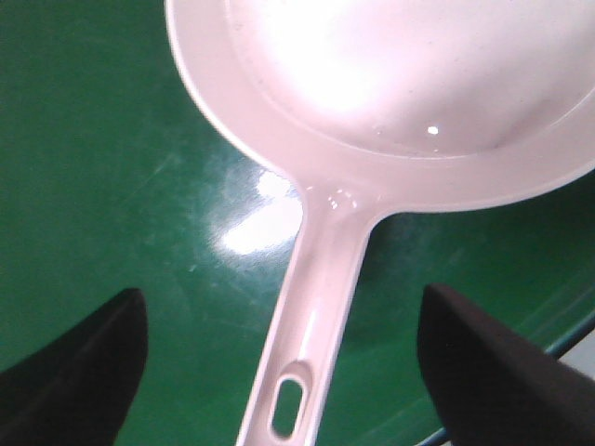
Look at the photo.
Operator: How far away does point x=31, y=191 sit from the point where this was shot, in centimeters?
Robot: roughly 31.5 cm
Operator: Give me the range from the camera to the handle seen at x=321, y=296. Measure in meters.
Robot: roughly 0.186 m
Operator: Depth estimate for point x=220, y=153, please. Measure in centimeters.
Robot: roughly 26.8 cm
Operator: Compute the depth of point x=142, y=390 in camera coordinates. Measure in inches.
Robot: roughly 12.6 in
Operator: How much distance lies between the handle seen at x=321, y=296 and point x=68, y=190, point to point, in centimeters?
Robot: roughly 20.3 cm
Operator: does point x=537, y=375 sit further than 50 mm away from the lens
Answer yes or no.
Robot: yes
